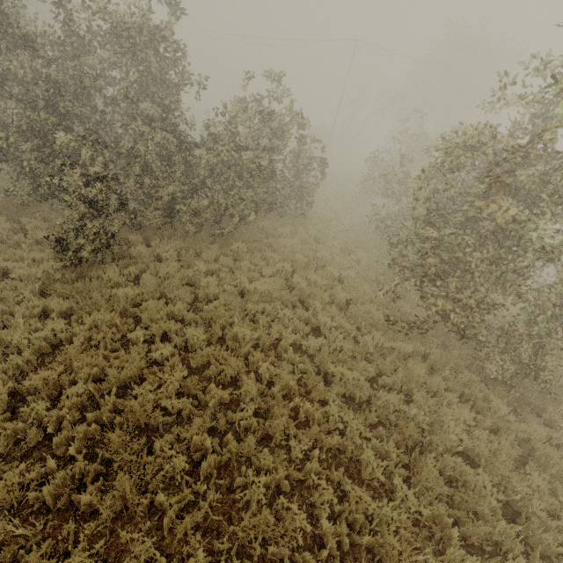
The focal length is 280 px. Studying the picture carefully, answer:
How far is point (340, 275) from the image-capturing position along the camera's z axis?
35.6 ft

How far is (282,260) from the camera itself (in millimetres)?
10695

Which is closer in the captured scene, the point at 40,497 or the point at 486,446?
the point at 40,497

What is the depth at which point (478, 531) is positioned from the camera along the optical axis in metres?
4.32

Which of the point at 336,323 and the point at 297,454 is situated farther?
the point at 336,323

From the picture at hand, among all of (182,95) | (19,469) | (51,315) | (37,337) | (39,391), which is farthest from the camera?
(182,95)

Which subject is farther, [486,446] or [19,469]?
[486,446]

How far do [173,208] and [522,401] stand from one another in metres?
11.7

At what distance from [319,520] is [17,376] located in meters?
5.84

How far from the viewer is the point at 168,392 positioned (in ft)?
17.3

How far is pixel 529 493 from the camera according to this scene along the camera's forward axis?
15.9 feet

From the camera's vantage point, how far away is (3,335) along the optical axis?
5555mm

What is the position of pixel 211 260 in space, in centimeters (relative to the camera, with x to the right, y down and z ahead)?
(-235, -69, 946)

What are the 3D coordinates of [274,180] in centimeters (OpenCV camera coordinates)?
(-27, -406, 1134)

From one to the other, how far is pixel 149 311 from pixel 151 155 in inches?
209

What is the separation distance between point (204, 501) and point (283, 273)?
257 inches

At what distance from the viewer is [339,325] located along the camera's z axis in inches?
324

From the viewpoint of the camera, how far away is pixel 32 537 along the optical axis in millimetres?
3549

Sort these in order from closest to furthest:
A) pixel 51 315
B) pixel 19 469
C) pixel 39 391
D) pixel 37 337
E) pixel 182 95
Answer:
pixel 19 469, pixel 39 391, pixel 37 337, pixel 51 315, pixel 182 95

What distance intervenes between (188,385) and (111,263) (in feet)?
17.1

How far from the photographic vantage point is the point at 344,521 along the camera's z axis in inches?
162

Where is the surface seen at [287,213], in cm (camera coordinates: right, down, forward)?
(30, -358, 1480)

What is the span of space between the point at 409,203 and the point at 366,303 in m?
6.78
